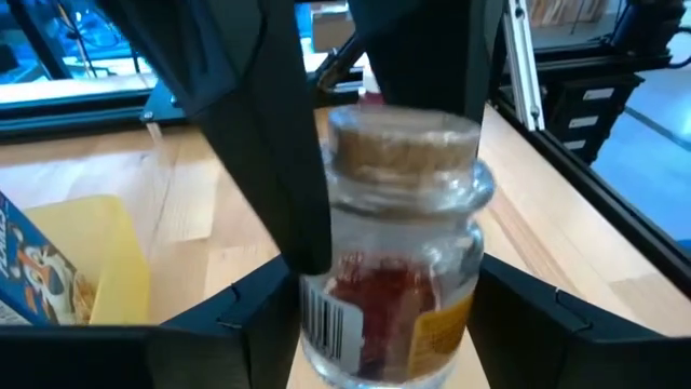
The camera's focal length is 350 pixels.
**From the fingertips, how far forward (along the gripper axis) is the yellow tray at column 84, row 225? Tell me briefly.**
11.1 cm forward.

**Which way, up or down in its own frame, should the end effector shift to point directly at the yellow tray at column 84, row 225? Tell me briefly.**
Go down.

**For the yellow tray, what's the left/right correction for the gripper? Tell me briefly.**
Around 18.5 cm to the left.

